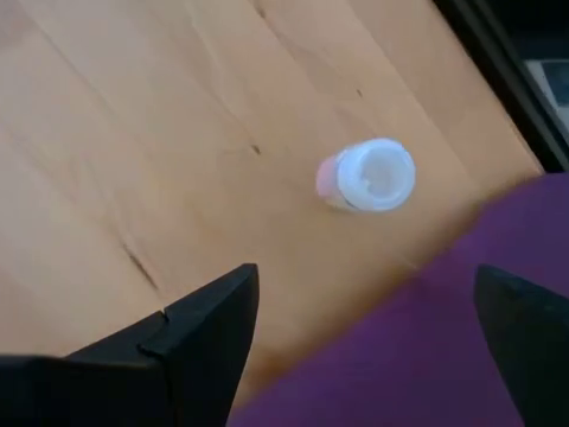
the small white bottle at pixel (365,177) range from camera: 17.2 cm
required jaw opening for the small white bottle at pixel (365,177): 3.1 cm
